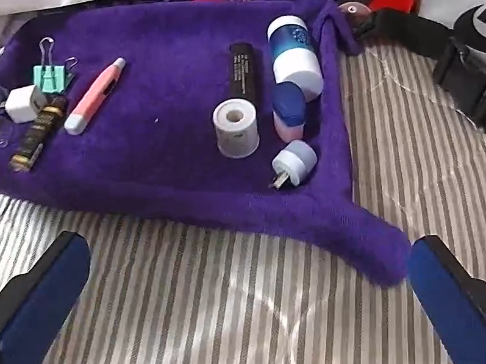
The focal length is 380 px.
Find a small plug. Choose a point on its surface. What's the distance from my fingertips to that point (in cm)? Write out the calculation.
Where the fingertips would meet: at (253, 230), depth ≈ 12.9 cm
Small plug: at (294, 165), depth ≈ 23.4 cm
Ahead = object depth - fingertip depth = 23.4 - 12.9 = 10.5 cm
Right of the fingertips ≈ 2.7 cm
Down from the fingertips ≈ -1.2 cm
Distance = sqrt(ahead^2 + right^2 + down^2) = sqrt(10.5^2 + 2.7^2 + (-1.2)^2) = 10.9 cm
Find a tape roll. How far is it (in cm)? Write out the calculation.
Pixel: (237, 128)
Opposite edges: (232, 98), (239, 159)
Size in pixels = sqrt((239 - 232)^2 + (159 - 98)^2) = 61 px
Physical size ≈ 4.2 cm
Distance = focal length * physical size / size in pixels = 380 * 4.2 / 61 = 26.2 cm
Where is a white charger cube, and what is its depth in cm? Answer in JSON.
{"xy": [25, 104], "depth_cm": 29.0}
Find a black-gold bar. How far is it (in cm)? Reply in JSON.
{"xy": [38, 135], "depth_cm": 28.4}
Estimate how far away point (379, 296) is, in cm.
19.6
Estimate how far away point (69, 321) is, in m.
0.20
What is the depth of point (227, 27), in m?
0.35
